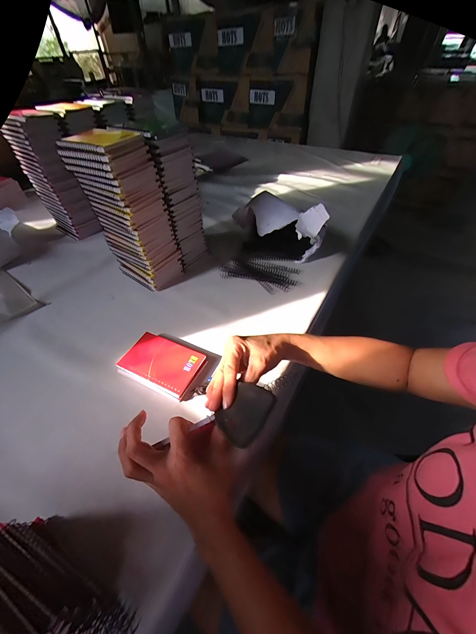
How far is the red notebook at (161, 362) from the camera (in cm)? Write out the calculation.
Edges: (130, 347), (194, 379)
Physical size ≈ 12.3 cm
Apparent size = √((194 - 130)² + (379 - 347)²) = 72 px
Focal length ≈ 250 px
Depth = focal length × physical size / apparent size = 250 × 12.3 / 72 = 42.7 cm
